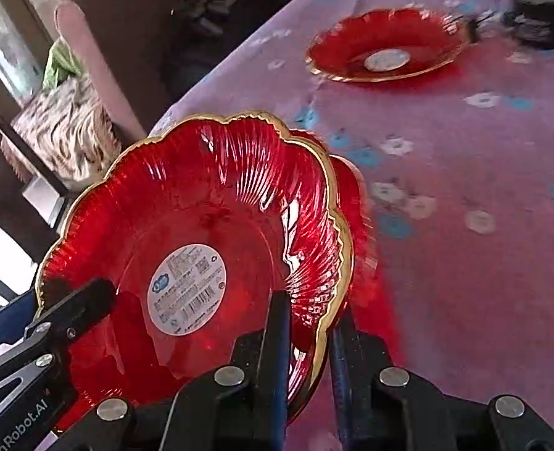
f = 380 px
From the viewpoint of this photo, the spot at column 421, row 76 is 12.4 inches away.
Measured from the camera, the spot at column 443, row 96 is 11.4 inches away.
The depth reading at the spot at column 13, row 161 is 81.8 inches.
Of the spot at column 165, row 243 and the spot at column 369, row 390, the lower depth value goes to the spot at column 369, row 390.
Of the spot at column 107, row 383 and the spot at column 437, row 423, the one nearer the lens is the spot at column 437, row 423.
